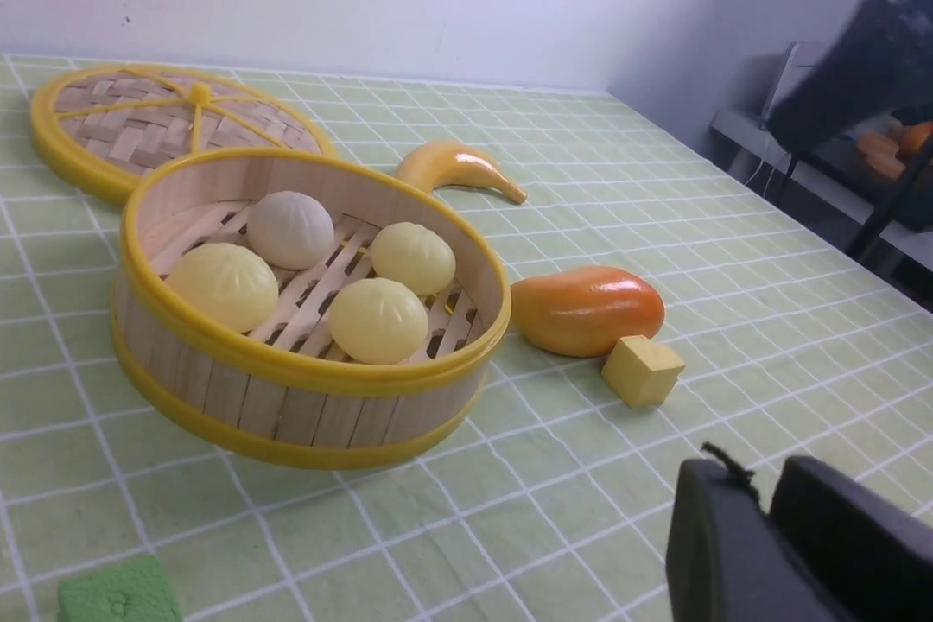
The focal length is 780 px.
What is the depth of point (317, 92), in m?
0.80
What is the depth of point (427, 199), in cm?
53.6
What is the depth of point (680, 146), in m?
1.10
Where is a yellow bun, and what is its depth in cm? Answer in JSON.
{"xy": [221, 277], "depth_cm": 39.9}
